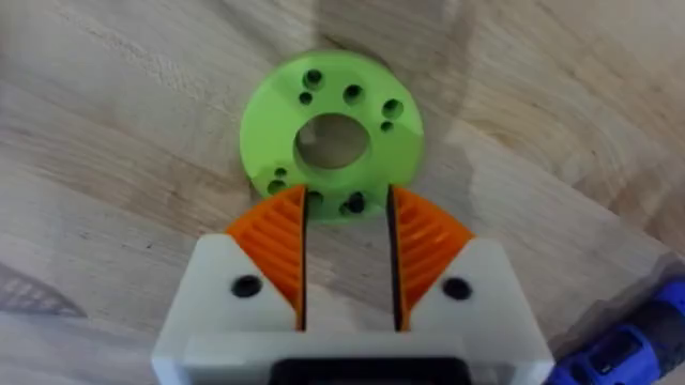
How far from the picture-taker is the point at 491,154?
0.217 metres

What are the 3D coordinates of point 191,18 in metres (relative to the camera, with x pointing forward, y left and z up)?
(0.174, 0.070, 0.075)

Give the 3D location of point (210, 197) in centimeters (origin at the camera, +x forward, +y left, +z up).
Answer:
(21.8, 7.7, -0.6)

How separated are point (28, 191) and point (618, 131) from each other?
32.2cm

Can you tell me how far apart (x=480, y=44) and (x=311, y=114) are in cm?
8.8

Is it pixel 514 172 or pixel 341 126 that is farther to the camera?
pixel 514 172

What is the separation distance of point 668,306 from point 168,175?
1.059 ft

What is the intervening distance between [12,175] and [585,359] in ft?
1.239

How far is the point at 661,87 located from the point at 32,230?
352 mm

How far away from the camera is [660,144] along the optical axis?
222mm

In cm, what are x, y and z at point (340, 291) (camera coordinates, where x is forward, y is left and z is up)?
(25.8, 0.4, -6.9)

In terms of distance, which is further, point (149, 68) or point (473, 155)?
point (473, 155)

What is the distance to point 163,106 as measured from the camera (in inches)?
7.56

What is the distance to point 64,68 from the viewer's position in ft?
0.593

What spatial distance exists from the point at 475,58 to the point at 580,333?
0.232 meters

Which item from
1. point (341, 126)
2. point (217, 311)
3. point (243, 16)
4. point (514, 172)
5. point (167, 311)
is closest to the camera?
point (217, 311)

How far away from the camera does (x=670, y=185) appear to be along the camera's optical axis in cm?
23.6

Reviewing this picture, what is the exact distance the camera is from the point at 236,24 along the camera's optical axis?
0.177 metres

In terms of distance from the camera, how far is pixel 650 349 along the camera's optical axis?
258 millimetres

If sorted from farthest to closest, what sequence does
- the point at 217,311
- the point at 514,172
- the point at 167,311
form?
the point at 167,311 → the point at 514,172 → the point at 217,311

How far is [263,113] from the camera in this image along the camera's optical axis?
0.583ft

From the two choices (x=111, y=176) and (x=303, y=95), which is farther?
(x=111, y=176)

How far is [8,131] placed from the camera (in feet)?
0.632
